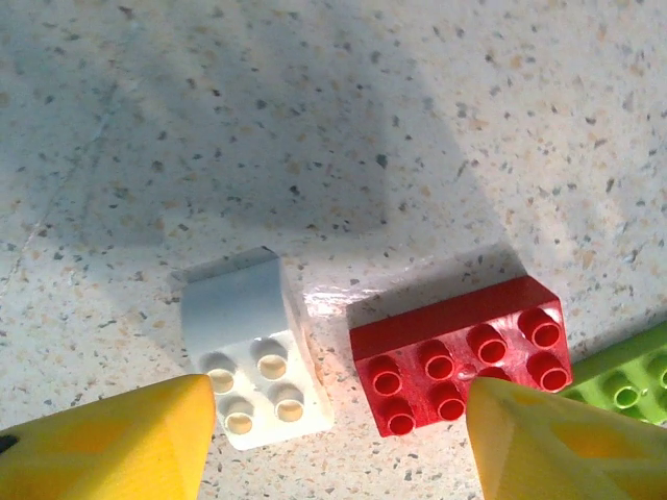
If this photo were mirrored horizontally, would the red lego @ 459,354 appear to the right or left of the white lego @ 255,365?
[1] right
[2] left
[2] left
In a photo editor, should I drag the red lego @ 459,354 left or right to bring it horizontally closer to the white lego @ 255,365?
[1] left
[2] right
[1] left
